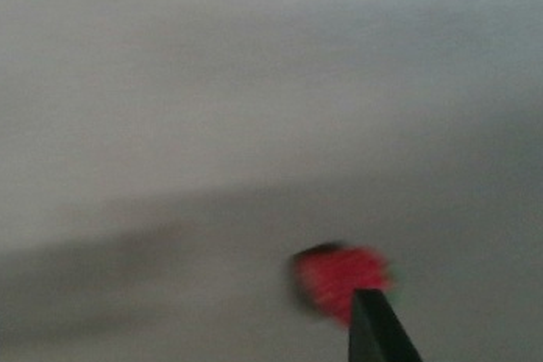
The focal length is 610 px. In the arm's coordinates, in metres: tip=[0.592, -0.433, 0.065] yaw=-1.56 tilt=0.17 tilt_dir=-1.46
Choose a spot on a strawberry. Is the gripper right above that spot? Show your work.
Strawberry: pixel (339, 278)
Where the gripper would land: (154, 242)
Offset right in the picture ≈ 0.069 m
Offset up in the picture ≈ -0.015 m
Picture right, in the arm's axes = (cos(yaw), sin(yaw)) = (cos(-1.56), sin(-1.56)) = (0.011, -1.000)
Picture up, in the arm's axes = (-sin(yaw), cos(yaw)) = (1.000, 0.011)
Move = offset right × picture right + offset up × picture up = 0.069 × (0.011, -1.000) + (-0.015) × (1.000, 0.011) = (-0.014, -0.069) m
Goal = tip + move = (0.592, -0.433) + (-0.014, -0.069) = (0.578, -0.502) m
Length of the move = √((-0.014)² + (-0.069)²) = 0.070 m
Lined up (within 0.02 m)? 0.070 ≥ 0.02, so no
